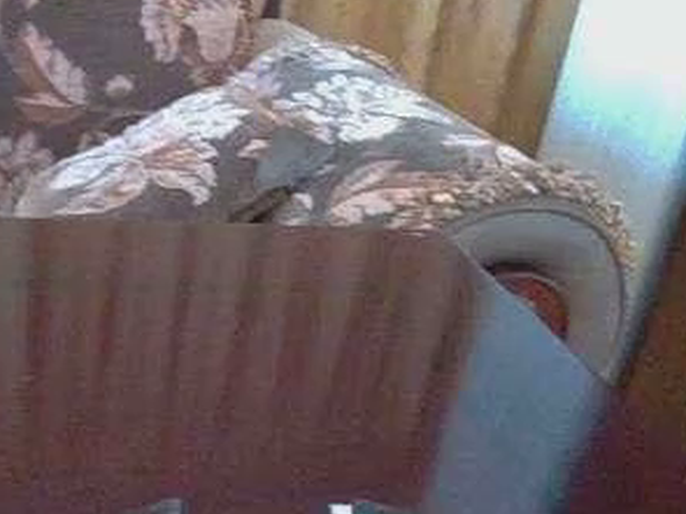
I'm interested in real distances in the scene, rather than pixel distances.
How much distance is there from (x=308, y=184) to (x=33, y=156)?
450mm

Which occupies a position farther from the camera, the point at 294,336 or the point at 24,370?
the point at 294,336

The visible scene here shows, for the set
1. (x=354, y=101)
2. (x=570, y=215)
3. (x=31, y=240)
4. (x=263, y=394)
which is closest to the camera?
(x=263, y=394)

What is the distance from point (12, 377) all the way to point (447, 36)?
219.4 cm

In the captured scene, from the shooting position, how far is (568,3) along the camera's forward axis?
250.3 centimetres

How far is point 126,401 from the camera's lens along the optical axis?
12.10 inches

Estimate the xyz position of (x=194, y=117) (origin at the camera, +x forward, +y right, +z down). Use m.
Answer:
(1.113, -0.183, -0.170)

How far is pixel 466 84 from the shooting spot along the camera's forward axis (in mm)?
2513

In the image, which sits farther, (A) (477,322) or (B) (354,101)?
(B) (354,101)

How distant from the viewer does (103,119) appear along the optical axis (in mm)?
1276

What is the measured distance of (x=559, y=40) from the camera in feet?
8.325

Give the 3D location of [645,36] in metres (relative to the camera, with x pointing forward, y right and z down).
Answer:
(1.846, 0.565, -0.416)

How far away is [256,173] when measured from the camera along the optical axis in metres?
1.032

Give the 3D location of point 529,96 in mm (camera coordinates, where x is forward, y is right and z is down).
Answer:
(2575, 491, -428)

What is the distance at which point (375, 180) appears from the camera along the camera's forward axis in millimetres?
966

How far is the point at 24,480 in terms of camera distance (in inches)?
10.16

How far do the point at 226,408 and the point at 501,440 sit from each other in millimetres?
97

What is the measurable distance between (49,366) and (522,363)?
0.192m

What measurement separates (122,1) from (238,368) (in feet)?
3.418

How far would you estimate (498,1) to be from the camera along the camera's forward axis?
2.446 metres

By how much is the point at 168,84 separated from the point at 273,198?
36.0 cm

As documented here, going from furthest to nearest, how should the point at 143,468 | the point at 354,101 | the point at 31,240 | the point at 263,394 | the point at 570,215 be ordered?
the point at 354,101 > the point at 570,215 > the point at 31,240 > the point at 263,394 > the point at 143,468

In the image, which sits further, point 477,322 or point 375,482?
point 477,322
